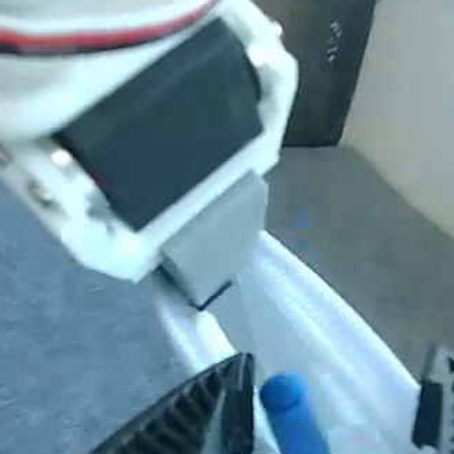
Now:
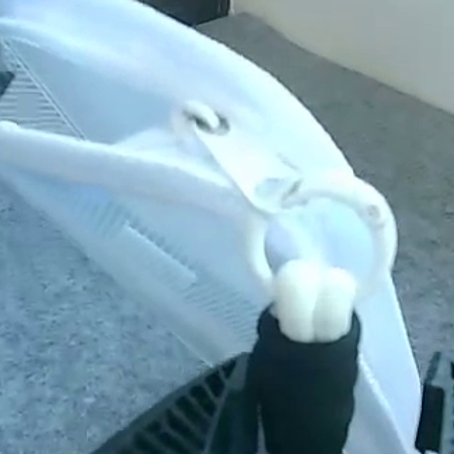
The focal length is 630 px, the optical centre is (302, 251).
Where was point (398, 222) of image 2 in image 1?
out of view
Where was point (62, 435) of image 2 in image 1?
out of view
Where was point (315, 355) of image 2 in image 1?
moved
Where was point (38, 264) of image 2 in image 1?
[122, 357]
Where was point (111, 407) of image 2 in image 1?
out of view
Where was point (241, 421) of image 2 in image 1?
on the gripper
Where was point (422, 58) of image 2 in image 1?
out of view
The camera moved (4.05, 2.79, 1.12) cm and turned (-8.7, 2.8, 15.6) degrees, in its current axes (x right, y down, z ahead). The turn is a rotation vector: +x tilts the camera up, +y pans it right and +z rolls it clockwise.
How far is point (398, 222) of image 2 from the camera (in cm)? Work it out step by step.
Same point in image 1: out of view, so can't triangulate
Depth ~ 41.8 cm
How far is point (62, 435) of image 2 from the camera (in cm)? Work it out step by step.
Same point in image 1: out of view, so can't triangulate
Depth ~ 27.8 cm
